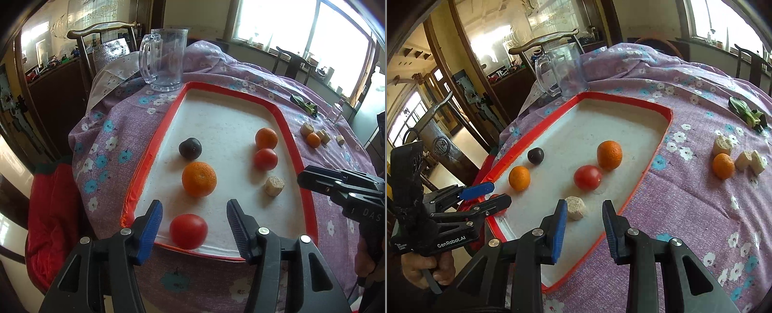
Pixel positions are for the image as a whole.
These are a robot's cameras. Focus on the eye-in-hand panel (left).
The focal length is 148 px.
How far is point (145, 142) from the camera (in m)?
0.204
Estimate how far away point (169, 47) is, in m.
0.230
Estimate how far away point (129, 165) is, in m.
0.176
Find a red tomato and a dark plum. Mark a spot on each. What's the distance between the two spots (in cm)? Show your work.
Red tomato: pixel (188, 231), depth ~ 10.9 cm
Dark plum: pixel (190, 149), depth ~ 17.5 cm
Gap in the image plane ~ 7.2 cm
Depth gap = 17.5 - 10.9 = 6.6 cm
Total distance = sqrt(gap in the image plane**2 + depth gap**2) = sqrt(7.2**2 + 6.6**2) = 9.8 cm
